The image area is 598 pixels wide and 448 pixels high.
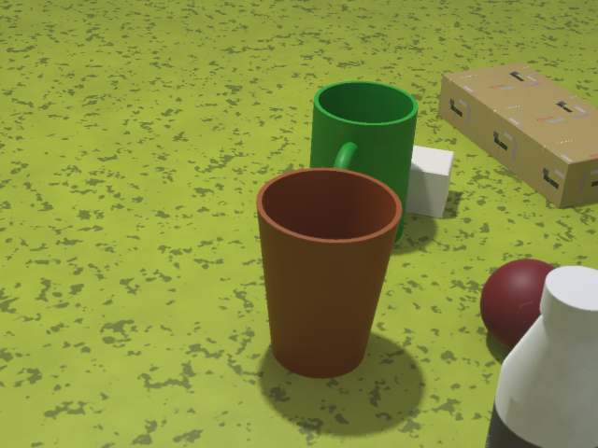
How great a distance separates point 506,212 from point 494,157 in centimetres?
8.6

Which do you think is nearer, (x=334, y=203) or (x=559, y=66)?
(x=334, y=203)

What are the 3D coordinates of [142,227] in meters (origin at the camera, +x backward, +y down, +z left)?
(-0.703, 0.002, 0.112)

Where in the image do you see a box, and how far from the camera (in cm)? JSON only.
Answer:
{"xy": [528, 128], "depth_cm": 78.0}

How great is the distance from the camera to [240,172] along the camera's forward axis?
0.78 m

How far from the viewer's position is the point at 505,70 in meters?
0.88

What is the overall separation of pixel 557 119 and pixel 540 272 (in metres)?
0.26

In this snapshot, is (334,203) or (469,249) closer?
(334,203)

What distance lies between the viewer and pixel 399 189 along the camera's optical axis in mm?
675

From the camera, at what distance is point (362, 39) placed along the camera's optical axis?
1.03m

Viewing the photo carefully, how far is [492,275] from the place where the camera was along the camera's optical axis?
59.3 cm

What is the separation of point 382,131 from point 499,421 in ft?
0.88

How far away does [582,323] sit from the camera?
1.238 ft

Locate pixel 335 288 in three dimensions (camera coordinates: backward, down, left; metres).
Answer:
(-0.529, 0.035, -0.020)

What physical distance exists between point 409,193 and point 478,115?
13.9 centimetres

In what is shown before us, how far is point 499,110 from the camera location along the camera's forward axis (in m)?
0.81

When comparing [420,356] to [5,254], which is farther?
[5,254]

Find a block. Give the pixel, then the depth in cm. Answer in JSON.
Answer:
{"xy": [429, 181], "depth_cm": 71.9}

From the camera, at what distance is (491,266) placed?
2.237ft
